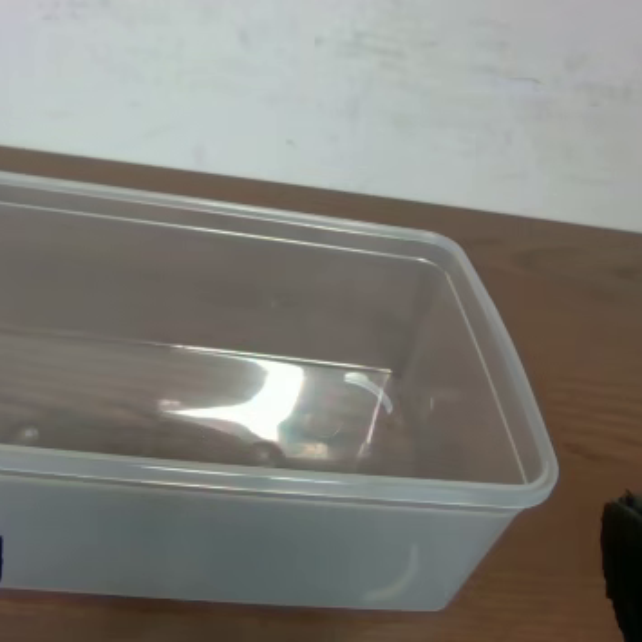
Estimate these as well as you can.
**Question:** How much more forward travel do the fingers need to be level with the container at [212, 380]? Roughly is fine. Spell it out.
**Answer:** Twenty-three centimetres

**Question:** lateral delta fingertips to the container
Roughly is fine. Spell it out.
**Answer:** Six centimetres left

